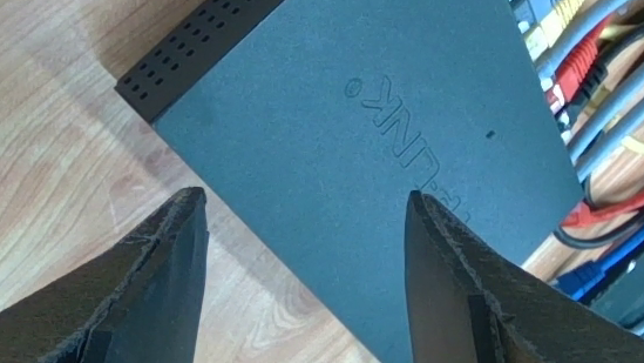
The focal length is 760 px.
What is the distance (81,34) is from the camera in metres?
0.184

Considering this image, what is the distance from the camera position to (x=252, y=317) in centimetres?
28.5

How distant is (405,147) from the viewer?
22.4 centimetres

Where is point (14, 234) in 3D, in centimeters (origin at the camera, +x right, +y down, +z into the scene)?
(-8.3, 1.4, 20.6)

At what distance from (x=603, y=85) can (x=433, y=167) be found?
5.07 inches

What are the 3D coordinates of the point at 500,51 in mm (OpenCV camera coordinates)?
(53, -39, 227)

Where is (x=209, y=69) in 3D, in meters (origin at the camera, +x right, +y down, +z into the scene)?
(-0.027, -0.027, 0.180)

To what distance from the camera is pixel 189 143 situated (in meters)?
0.185

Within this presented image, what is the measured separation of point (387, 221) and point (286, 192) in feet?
0.133

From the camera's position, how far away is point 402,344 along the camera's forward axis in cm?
26.6

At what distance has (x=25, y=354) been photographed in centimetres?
7.3

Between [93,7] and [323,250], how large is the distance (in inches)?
3.71

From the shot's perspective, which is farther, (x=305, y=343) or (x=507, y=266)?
(x=305, y=343)

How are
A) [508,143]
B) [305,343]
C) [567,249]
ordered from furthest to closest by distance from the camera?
[567,249]
[305,343]
[508,143]

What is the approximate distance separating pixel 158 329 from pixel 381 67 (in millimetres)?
121

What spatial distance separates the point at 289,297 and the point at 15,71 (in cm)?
14.4

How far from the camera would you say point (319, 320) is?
312 mm

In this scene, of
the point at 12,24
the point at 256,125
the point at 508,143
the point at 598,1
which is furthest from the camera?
the point at 598,1

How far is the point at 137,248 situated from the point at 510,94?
0.518 ft

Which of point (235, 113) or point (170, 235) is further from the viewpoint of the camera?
point (235, 113)

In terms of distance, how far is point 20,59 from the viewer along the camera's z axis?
17.8cm

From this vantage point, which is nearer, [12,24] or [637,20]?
[12,24]

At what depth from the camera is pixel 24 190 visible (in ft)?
0.656
